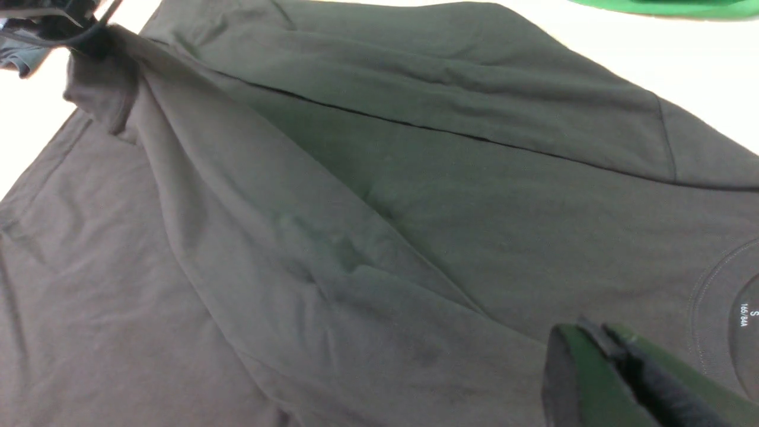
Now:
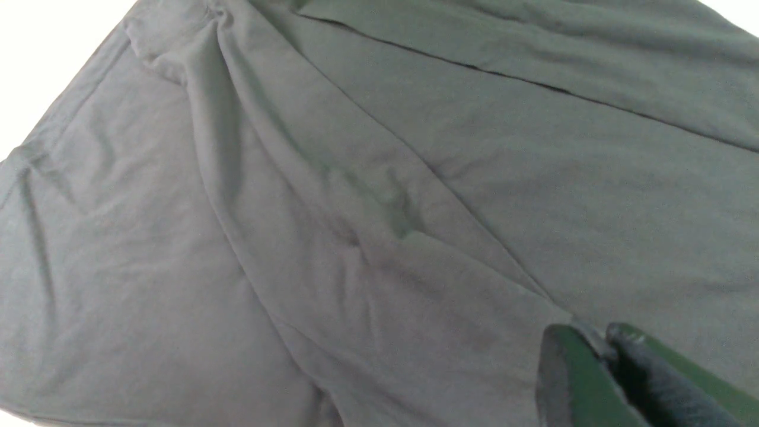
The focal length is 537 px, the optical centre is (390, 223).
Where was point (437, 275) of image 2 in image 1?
[386, 302]
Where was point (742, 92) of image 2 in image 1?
[631, 131]
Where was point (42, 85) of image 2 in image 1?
[11, 159]
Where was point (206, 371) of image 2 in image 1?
[176, 408]
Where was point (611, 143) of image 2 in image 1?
[527, 180]
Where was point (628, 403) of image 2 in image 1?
on the gripper
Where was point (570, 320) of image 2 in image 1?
[504, 331]
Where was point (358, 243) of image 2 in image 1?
[313, 280]
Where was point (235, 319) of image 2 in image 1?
[203, 358]
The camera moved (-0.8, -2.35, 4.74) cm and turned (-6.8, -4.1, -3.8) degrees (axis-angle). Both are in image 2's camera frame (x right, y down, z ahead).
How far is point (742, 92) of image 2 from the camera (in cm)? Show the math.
Same point in image 1: (631, 131)
Lens distortion: small
Without the rotation = (631, 131) rotated by (6.8, 4.1, 3.8) degrees = (694, 78)
Disparity in x = 694 − 742 = -48 px
Pixels from centre = 694 − 390 = 304 px
Depth = (focal length × move right − pixels from centre × move ahead) ÷ disparity = (537 × (-0.8) − 304 × 4.74) ÷ (-48) = (-429.6 − 1440.96) ÷ (-48) = -1870.56 ÷ (-48) = 39.0 cm
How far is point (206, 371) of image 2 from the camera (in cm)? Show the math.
Same point in image 1: (176, 408)
Lens distortion: small
Without the rotation = (176, 408) rotated by (6.8, 4.1, 3.8) degrees = (216, 323)
Disparity in y = 323 − 371 = -48 px
Pixels from centre = 323 − 223 = 100 px
Depth = (focal length × move down − pixels from centre × move ahead) ÷ disparity = (537 × (-2.35) − 100 × 4.74) ÷ (-48) = (-1261.95 − 474) ÷ (-48) = -1735.95 ÷ (-48) = 36.2 cm
